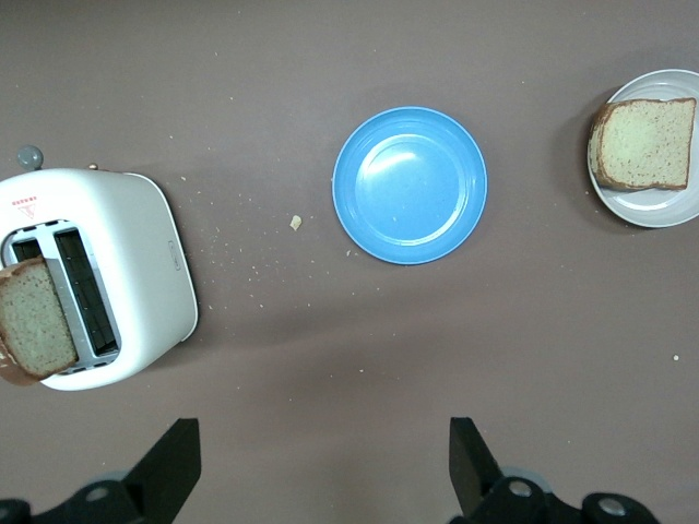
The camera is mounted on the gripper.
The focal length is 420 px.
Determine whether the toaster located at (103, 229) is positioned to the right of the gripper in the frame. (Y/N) N
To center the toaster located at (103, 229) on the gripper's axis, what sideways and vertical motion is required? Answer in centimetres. 23.1 centimetres left, 7.6 centimetres up
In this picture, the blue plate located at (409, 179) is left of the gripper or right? Right
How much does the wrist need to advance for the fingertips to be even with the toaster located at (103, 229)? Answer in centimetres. Approx. 24.9 centimetres
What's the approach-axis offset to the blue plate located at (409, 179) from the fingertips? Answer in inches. Approx. 15.9 inches
